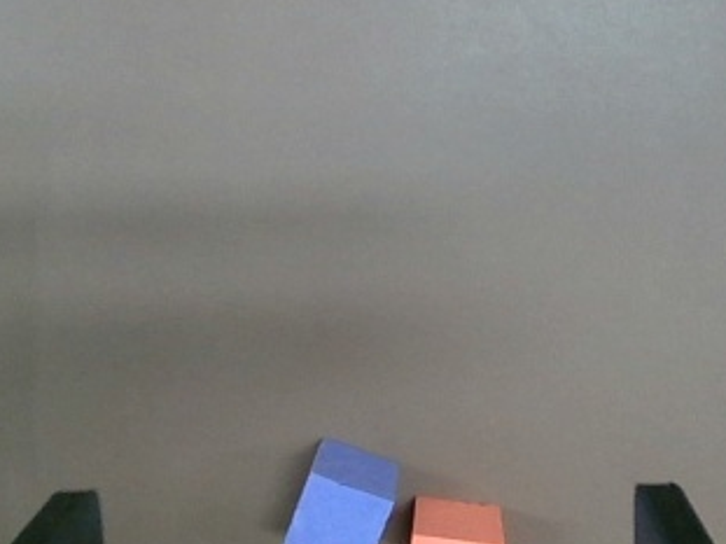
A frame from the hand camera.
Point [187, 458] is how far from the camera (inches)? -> Around 26.8 inches.
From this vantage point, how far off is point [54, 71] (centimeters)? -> That's 63.0 centimeters.
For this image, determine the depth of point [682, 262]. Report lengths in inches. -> It's about 24.6 inches away.
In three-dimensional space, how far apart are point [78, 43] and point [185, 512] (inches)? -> roughly 13.6 inches
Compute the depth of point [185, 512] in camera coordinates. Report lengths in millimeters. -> Its depth is about 691 millimeters.
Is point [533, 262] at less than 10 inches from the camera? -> no
